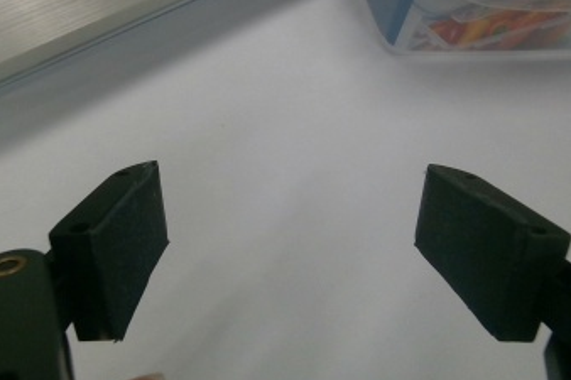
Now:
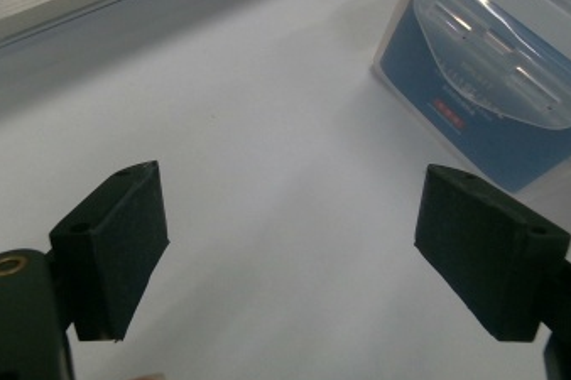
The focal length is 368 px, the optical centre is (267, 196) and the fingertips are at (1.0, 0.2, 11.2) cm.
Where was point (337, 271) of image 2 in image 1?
[340, 272]
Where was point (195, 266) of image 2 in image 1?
[200, 269]
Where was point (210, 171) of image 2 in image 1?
[217, 177]
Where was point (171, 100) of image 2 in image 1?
[184, 111]
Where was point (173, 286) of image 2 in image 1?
[180, 290]
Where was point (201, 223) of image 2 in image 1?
[207, 228]
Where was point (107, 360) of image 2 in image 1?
[117, 364]
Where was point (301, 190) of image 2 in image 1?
[304, 194]
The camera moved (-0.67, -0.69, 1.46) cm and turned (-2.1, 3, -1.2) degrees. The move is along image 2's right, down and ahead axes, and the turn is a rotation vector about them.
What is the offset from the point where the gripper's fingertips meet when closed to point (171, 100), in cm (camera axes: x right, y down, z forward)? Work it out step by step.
Same point in image 1: (184, 111)
Lens distortion: small
Without the rotation = (184, 111) rotated by (2.1, -3, 1.2) degrees = (165, 93)
Shift in y = 93 - 100 = -7 px, too small to triangulate
Estimated depth ≈ 18.8 cm
Right of the camera = (x - centre x) * depth / focal length = (171 - 267) * 18.8 / 368 = -4.9 cm
Down from the camera = (y - centre y) * depth / focal length = (100 - 196) * 18.8 / 368 = -4.9 cm
From the fingertips = (right, down, depth) - fingertips = (-4.9, -4.9, 18.8) - (1.0, 0.2, 11.2) = (-5.9, -5.1, 7.6) cm
Is that point where the fingertips would close? no
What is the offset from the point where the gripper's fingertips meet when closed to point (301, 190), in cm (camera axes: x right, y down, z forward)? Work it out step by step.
Same point in image 1: (304, 194)
Lens distortion: small
Without the rotation = (304, 194) rotated by (2.1, -3, 1.2) degrees = (285, 181)
Shift in x = 285 - 301 = -16 px
Pixels from centre = 285 - 267 = 18 px
Depth = (focal length * move right - pixels from centre * move ahead) / shift = (368 * (-0.67) - 18 * 1.46) / (-16) = (-246.56 - 26.28) / (-16) = -272.84 / (-16) = 17.1 cm
Right of the camera = (x - centre x) * depth / focal length = (301 - 267) * 17.1 / 368 = 1.6 cm
Down from the camera = (y - centre y) * depth / focal length = (190 - 196) * 17.1 / 368 = -0.3 cm
From the fingertips = (right, down, depth) - fingertips = (1.6, -0.3, 17.1) - (1.0, 0.2, 11.2) = (0.6, -0.5, 5.9) cm
Is that point where the fingertips would close? no
